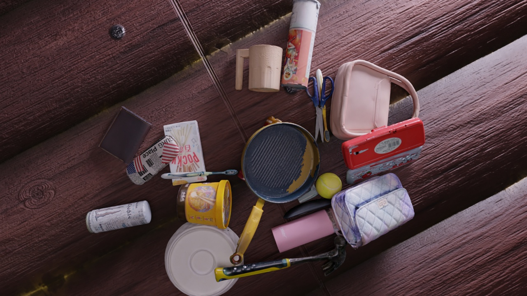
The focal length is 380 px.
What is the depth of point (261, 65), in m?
0.908
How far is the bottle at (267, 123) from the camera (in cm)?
95.4
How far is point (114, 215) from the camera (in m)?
0.917
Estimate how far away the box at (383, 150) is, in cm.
92.9
